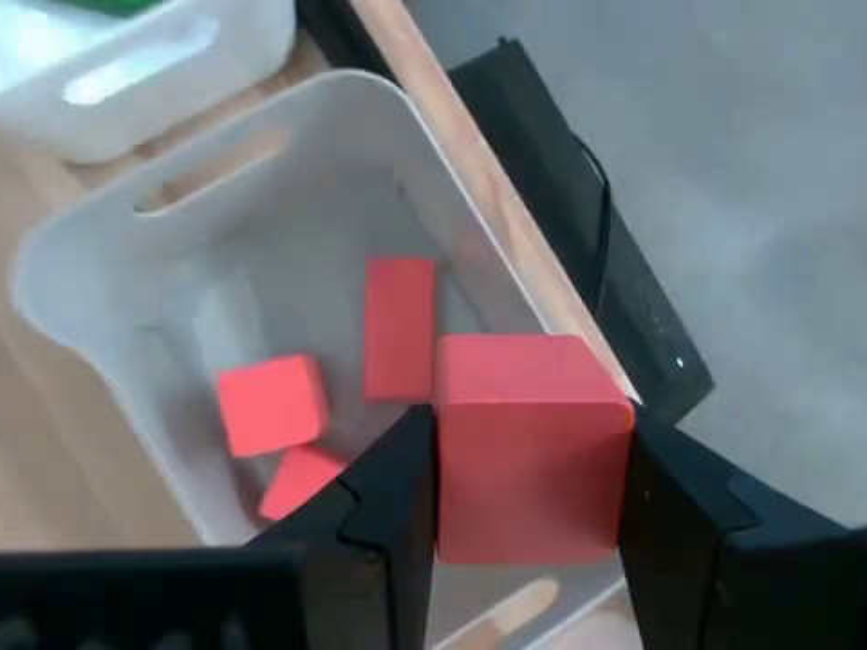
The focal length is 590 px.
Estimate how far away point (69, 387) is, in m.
0.253
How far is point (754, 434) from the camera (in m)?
1.166
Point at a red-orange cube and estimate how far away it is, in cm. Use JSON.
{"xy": [273, 399], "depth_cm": 20.0}
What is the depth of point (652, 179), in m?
1.167
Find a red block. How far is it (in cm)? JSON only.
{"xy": [533, 408], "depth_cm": 8.6}
